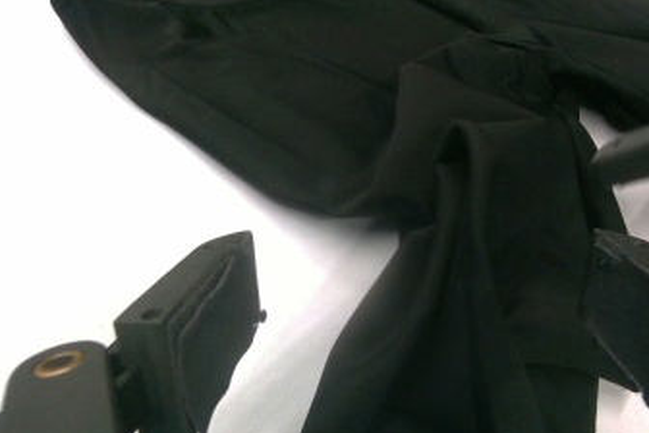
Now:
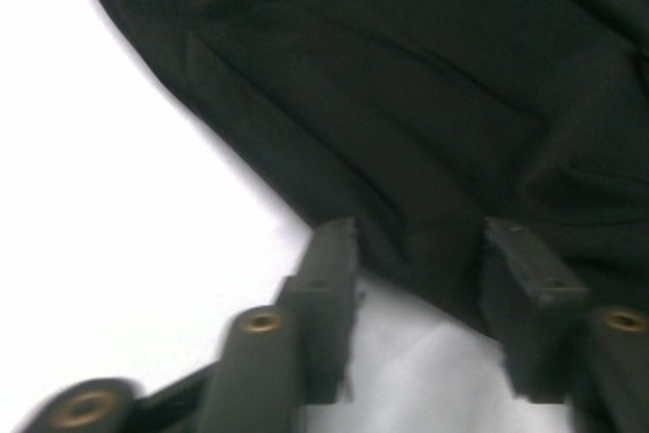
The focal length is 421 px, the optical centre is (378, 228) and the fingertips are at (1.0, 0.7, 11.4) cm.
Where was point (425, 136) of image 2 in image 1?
[325, 115]
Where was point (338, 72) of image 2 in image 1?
[260, 82]
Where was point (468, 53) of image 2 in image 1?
[354, 57]
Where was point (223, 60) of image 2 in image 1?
[177, 85]
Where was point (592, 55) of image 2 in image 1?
[448, 45]
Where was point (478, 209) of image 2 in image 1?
[363, 155]
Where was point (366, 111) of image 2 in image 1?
[281, 104]
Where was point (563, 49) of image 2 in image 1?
[427, 44]
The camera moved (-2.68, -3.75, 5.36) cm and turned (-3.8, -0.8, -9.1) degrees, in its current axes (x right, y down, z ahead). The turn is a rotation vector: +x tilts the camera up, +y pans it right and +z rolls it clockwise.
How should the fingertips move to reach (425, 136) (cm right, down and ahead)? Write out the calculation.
Match in image 1: (325, 115)
Lens distortion: small
With the camera's turn undone = (325, 115) rotated by (3.8, 0.8, 9.1) degrees = (351, 78)
Disparity in x = 351 − 425 = -74 px
Pixels from centre = 351 − 378 = -27 px
Depth = (focal length × move right − pixels from centre × move ahead) / disparity = (421 × (-2.68) − (-27) × 5.36) / (-74) = (-1128.28 − (-144.72)) / (-74) = -983.56 / (-74) = 13.3 cm
Right of the camera = (x − centre x) × depth / focal length = (425 − 378) × 13.3 / 421 = 1.5 cm
Down from the camera = (y − centre y) × depth / focal length = (136 − 228) × 13.3 / 421 = -2.9 cm
Offset = (right, down, depth) − fingertips = (1.5, -2.9, 13.3) − (1.0, 0.7, 11.4) = (0.5, -3.6, 1.9) cm
Would closing now pinch that exact spot? no
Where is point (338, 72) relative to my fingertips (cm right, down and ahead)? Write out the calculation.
Match in image 1: (260, 82)
Lens distortion: small
With the camera's turn undone = (260, 82) rotated by (3.8, 0.8, 9.1) degrees = (291, 34)
Disparity in x = 291 − 338 = -47 px
Pixels from centre = 291 − 378 = -87 px
Depth = (focal length × move right − pixels from centre × move ahead) / disparity = (421 × (-2.68) − (-87) × 5.36) / (-47) = (-1128.28 − (-466.32)) / (-47) = -661.96 / (-47) = 14.1 cm
Right of the camera = (x − centre x) × depth / focal length = (338 − 378) × 14.1 / 421 = -1.3 cm
Down from the camera = (y − centre y) × depth / focal length = (72 − 228) × 14.1 / 421 = -5.2 cm
Offset = (right, down, depth) − fingertips = (-1.3, -5.2, 14.1) − (1.0, 0.7, 11.4) = (-2.3, -5.9, 2.7) cm
Would closing now pinch that exact spot? no
